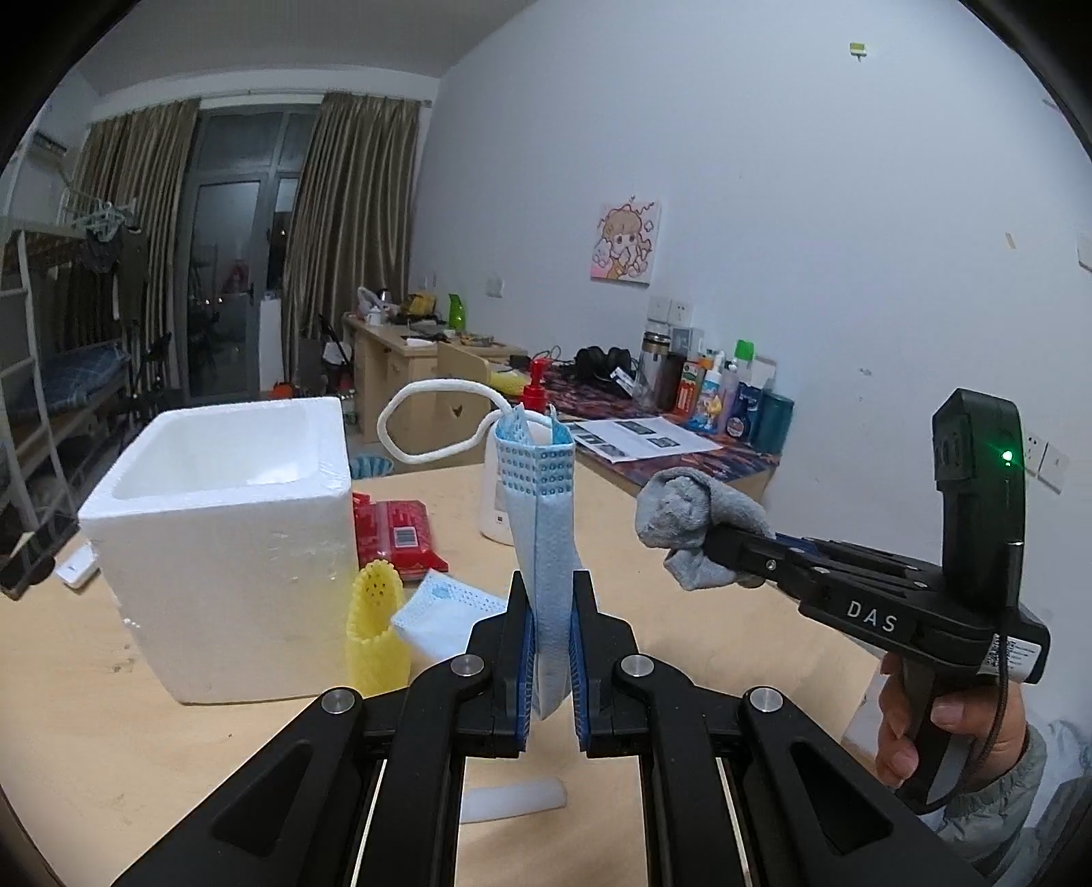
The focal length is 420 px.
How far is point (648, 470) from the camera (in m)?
0.71
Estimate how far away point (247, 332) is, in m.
2.71
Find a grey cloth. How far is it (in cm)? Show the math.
Location: (680, 503)
Edge pixels: (665, 567), (729, 486)
Span in pixels = √((729 - 665)² + (567 - 486)²) = 103 px
Actual span ≈ 4.8 cm
Depth = focal length · actual span / span in pixels = 420 · 4.8 / 103 = 19.6 cm
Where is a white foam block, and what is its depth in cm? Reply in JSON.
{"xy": [218, 528], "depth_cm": 15.8}
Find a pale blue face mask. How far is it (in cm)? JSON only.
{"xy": [536, 472], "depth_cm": 8.9}
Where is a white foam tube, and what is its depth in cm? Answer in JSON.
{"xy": [483, 805], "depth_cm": 18.3}
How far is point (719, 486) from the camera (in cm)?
18.3
